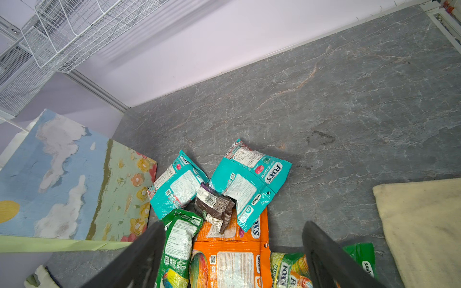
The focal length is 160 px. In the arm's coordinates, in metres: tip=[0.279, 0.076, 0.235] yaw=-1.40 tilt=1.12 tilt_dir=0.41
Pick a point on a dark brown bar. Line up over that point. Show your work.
Dark brown bar: at (214, 207)
Where the gripper would land: (294, 245)
Offset right in the picture ≈ -0.124 m
Offset up in the picture ≈ 0.060 m
Picture right, in the arm's axes = (cos(yaw), sin(yaw)) = (cos(-1.40), sin(-1.40)) = (0.170, -0.985)
Picture up, in the arm's axes = (-sin(yaw), cos(yaw)) = (0.985, 0.170)
Move = offset right × picture right + offset up × picture up = -0.124 × (0.170, -0.985) + 0.060 × (0.985, 0.170) = (0.038, 0.132) m
New position = tip + move = (0.279, 0.076) + (0.038, 0.132) = (0.317, 0.208) m
Length of the move = √(0.038² + 0.132²) = 0.137 m
Lined up to begin with (within 0.02 m)? 0.137 ≥ 0.02, so no
